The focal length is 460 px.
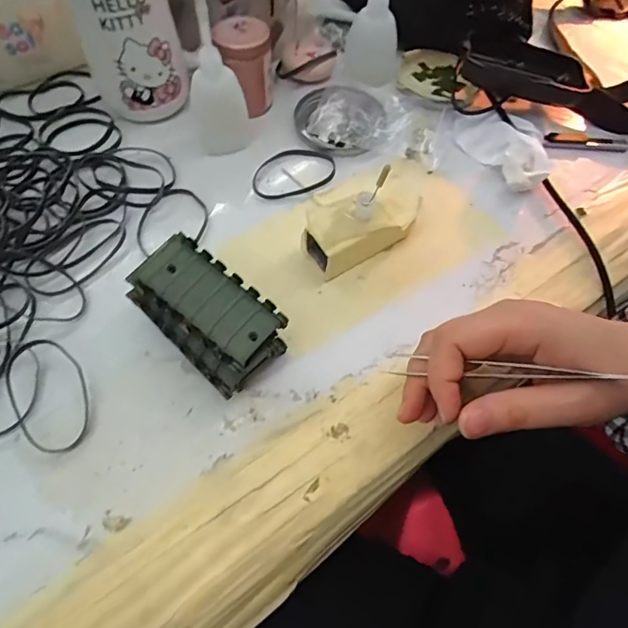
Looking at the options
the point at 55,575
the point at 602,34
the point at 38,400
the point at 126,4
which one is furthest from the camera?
the point at 602,34

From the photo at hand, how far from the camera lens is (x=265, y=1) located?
1.293ft

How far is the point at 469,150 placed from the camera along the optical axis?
1.297 ft

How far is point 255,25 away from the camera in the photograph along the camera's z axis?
0.362 m

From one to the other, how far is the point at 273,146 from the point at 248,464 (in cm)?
26.3

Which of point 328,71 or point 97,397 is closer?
point 97,397

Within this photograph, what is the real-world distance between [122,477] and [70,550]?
0.042 metres

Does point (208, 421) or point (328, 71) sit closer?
point (208, 421)

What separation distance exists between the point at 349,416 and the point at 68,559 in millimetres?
172

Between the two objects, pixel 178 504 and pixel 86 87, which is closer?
pixel 178 504

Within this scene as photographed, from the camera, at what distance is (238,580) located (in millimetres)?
236

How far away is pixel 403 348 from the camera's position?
12.05 inches

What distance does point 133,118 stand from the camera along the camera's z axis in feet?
1.280

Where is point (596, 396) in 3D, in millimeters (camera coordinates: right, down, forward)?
(135, 39, 218)

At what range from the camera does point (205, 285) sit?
269 millimetres

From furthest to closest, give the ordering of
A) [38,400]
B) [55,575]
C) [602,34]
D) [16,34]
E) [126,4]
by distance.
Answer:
[602,34] → [16,34] → [126,4] → [38,400] → [55,575]

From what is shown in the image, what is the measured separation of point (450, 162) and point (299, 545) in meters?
0.315

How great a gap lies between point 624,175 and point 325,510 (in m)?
0.367

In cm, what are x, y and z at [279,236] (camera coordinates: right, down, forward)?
(-2.6, -5.9, 34.6)

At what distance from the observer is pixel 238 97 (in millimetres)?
357

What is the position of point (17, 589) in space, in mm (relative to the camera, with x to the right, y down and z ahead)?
(-153, 142, 237)

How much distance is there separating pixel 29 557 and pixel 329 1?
0.515 meters

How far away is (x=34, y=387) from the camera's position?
282mm
